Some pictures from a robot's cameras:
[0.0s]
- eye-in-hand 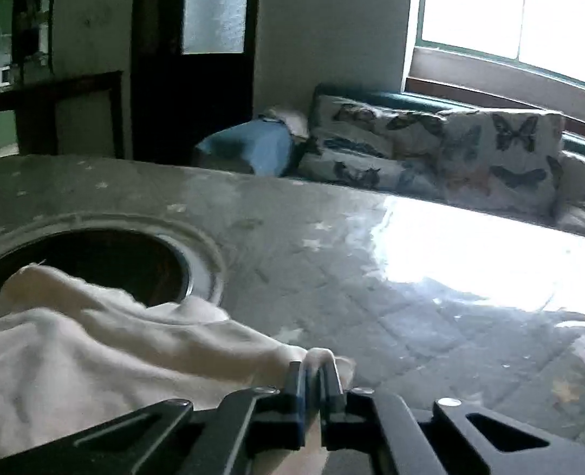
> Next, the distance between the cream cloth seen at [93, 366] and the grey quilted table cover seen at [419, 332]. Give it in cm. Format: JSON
{"value_cm": 21.3}
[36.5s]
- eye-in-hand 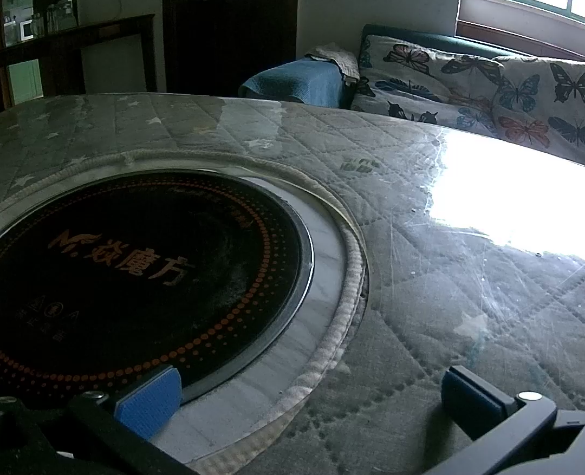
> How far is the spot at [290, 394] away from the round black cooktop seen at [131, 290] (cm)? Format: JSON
{"value_cm": 10.6}
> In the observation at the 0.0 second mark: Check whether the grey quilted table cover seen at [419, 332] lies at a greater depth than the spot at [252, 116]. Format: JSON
{"value": false}
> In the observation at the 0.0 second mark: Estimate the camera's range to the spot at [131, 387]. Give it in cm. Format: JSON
{"value_cm": 15.6}
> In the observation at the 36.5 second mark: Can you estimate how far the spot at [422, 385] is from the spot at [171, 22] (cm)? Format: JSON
{"value_cm": 259.8}
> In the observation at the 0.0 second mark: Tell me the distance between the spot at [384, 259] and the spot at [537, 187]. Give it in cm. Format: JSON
{"value_cm": 152.9}
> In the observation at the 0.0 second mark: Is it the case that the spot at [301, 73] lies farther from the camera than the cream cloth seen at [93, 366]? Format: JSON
{"value": true}
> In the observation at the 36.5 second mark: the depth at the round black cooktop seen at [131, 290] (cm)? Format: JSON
{"value_cm": 20.1}
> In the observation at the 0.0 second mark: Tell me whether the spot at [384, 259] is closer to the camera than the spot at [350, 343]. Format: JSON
{"value": false}
